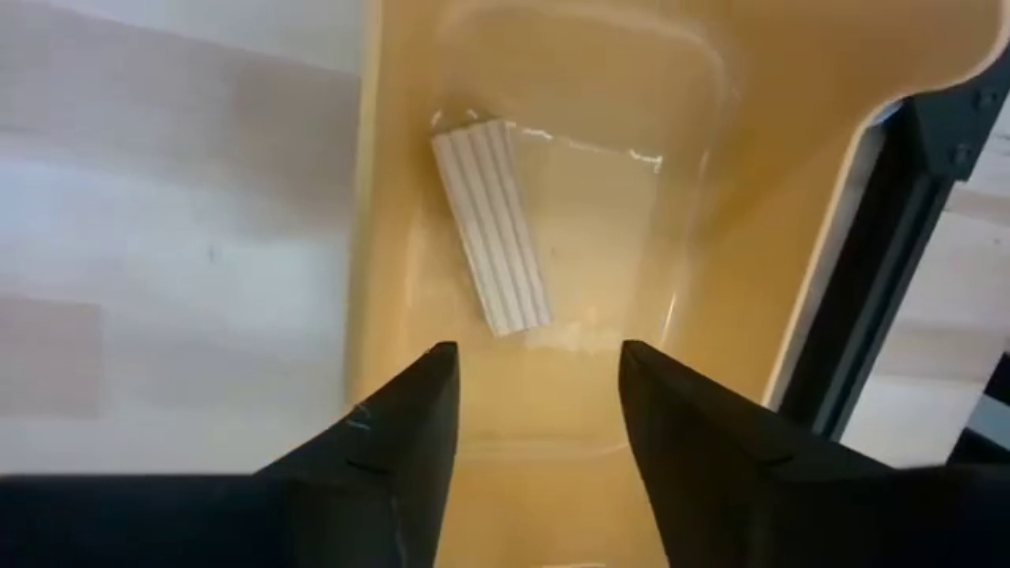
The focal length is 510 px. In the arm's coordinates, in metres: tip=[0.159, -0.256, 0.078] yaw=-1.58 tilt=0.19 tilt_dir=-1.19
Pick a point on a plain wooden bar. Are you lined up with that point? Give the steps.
Plain wooden bar: at (491, 232)
Going straight down, the gripper lands at: (498, 277)
Error right in the image ≈ -0.002 m
Error up in the image ≈ 0.015 m
Image right, in the arm's axes = (cos(yaw), sin(yaw)) = (cos(-1.58), sin(-1.58)) = (-0.009, -1.000)
Image up, in the arm's axes = (-sin(yaw), cos(yaw)) = (1.000, -0.009)
Move = error right × image right + error up × image up = -0.002 × (-0.009, -1.000) + 0.015 × (1.000, -0.009) = (0.015, 0.002) m
Target = tip + move = (0.159, -0.256) + (0.015, 0.002) = (0.174, -0.254) m
Distance to move = √(0.015² + 0.002²) = 0.015 m
Lined up (within 0.02 m)? 0.015 < 0.02, so yes
